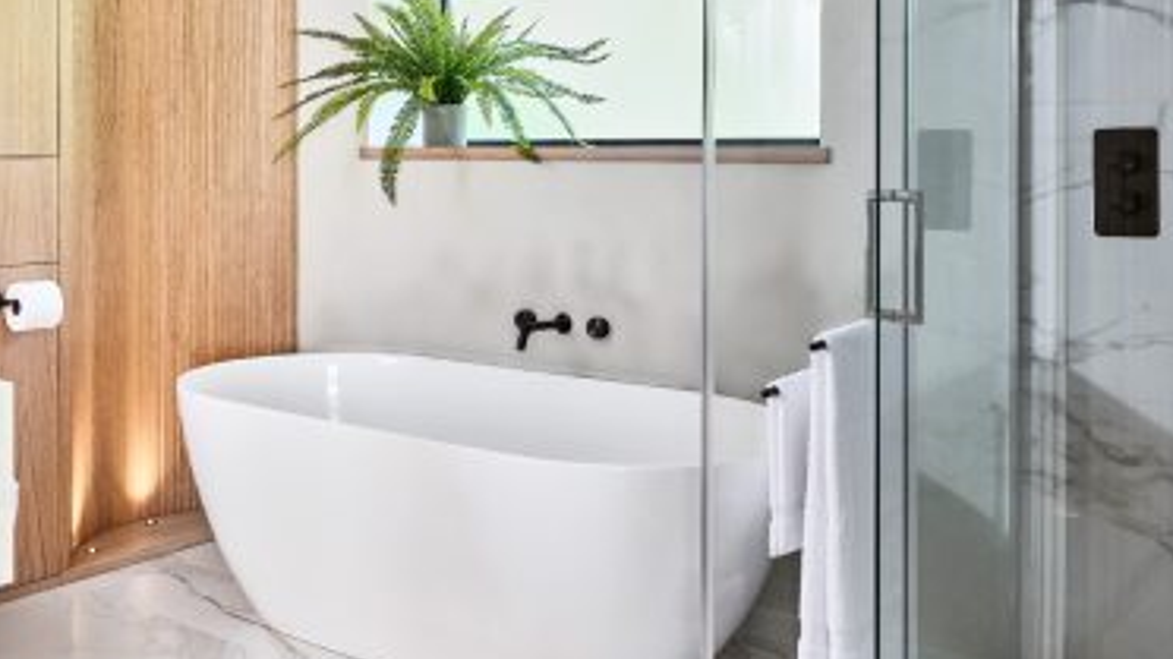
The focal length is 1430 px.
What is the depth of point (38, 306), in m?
3.59
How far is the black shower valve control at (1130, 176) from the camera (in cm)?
172.2
